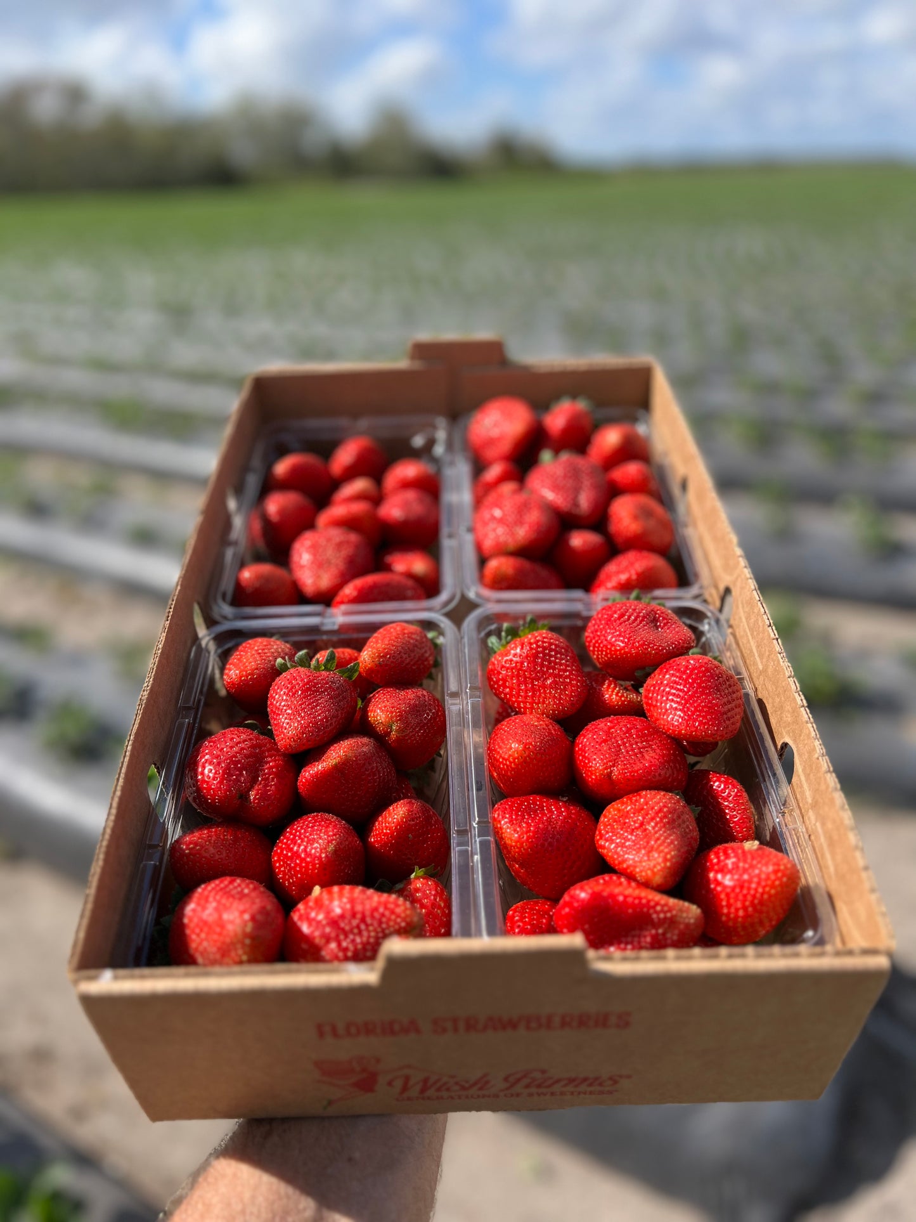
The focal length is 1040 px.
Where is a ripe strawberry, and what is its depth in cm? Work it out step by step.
Location: (627, 916)
Edges: (557, 905), (702, 926)
Span in the image = sqrt((702 - 557)**2 + (926 - 905)**2) = 147 px
Real span ~ 4.9 cm
Depth = focal length * real span / span in the image = 1040 * 4.9 / 147 = 34.7 cm
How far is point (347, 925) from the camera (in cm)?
33.8
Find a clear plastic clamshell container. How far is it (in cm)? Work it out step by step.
Location: (726, 758)
Edges: (466, 688), (814, 853)
Span in the image = sqrt((814 - 466)**2 + (853 - 688)**2) = 385 px
Real span ~ 15.0 cm
Depth = focal length * real span / span in the image = 1040 * 15.0 / 385 = 40.5 cm
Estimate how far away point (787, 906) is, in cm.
35.0
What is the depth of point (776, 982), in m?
0.303
